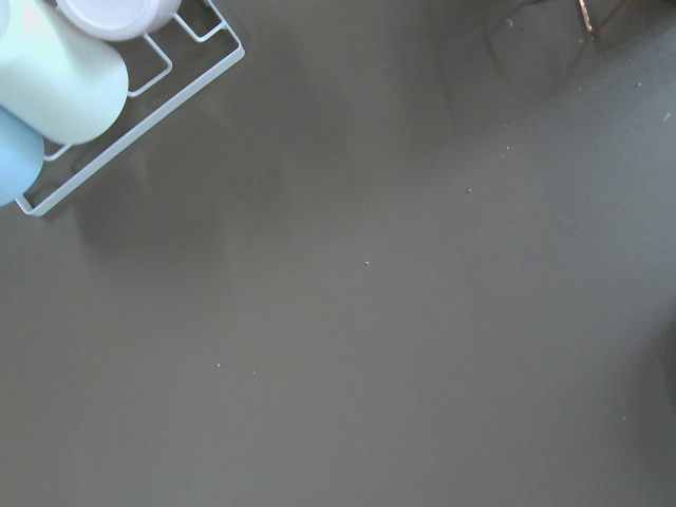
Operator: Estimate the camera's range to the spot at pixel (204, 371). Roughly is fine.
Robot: Approximately 16 in.
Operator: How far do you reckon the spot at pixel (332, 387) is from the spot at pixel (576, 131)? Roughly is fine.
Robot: Approximately 12 in.
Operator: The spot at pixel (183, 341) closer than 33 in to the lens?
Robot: Yes.
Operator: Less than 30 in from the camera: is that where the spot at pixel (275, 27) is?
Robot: Yes.
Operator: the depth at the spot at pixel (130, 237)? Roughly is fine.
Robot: Approximately 17 in.
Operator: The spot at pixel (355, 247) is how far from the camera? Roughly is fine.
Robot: Approximately 17 in.
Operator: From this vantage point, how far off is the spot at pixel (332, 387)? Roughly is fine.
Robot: Approximately 16 in.
